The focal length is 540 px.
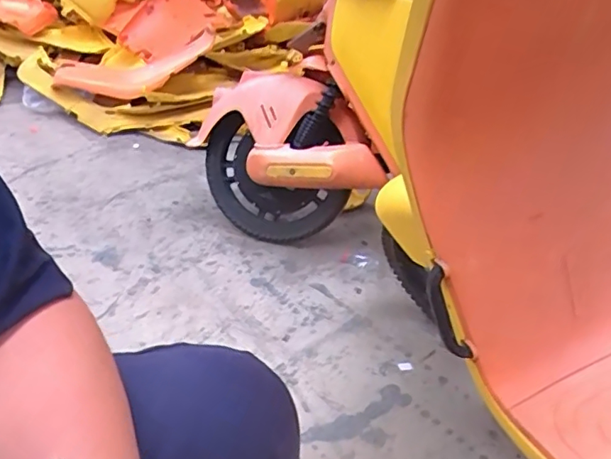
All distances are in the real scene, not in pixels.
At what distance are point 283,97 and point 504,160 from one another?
2.240ft

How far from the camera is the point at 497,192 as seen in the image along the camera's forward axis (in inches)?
26.76

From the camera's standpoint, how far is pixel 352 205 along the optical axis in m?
1.605

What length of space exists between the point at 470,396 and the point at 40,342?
34.95 inches

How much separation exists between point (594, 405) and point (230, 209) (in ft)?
3.100

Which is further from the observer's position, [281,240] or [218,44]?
[218,44]

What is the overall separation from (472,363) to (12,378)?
610mm

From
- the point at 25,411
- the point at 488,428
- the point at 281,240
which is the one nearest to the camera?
the point at 25,411

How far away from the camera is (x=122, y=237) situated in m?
1.353

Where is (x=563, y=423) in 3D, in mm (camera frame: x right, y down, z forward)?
(326, 246, 715)

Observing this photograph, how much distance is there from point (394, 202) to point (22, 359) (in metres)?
0.723

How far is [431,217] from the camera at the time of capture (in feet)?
2.688

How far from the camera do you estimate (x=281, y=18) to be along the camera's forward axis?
2489 millimetres

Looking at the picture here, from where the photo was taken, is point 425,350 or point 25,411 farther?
point 425,350

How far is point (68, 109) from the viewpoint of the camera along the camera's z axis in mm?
2044

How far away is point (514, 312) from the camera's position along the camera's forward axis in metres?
0.791

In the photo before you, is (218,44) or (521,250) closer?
(521,250)

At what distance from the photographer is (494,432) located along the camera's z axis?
0.956 metres

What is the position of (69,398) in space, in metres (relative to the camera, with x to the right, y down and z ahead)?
(-0.111, 0.079, 0.248)

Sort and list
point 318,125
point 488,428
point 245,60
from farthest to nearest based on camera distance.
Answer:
point 245,60
point 318,125
point 488,428

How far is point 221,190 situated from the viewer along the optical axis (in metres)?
1.420

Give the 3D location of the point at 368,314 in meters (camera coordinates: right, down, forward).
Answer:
(0.137, 0.186, 1.201)

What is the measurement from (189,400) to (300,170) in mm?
941
